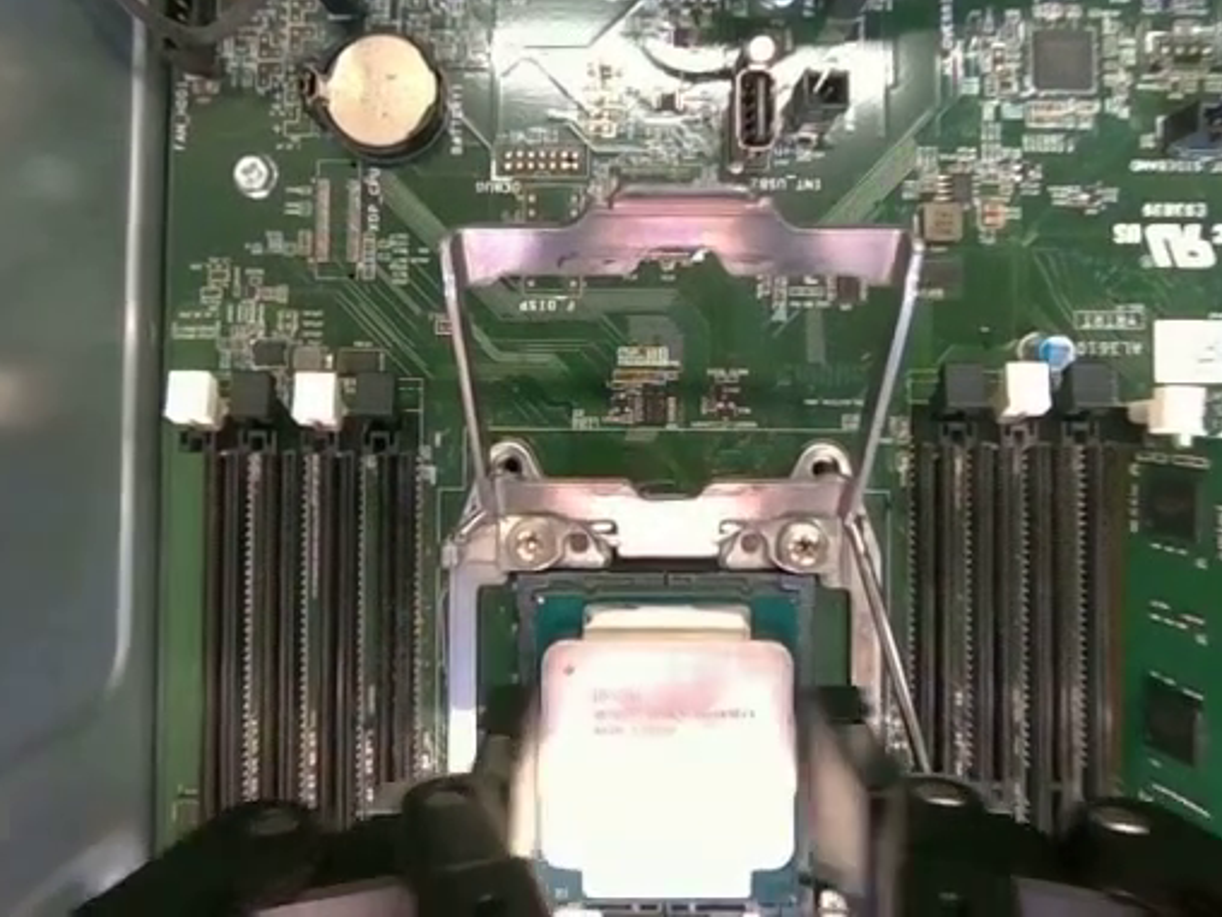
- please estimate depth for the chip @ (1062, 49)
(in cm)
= 17.1
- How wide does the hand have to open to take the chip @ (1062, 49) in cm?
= 1.1
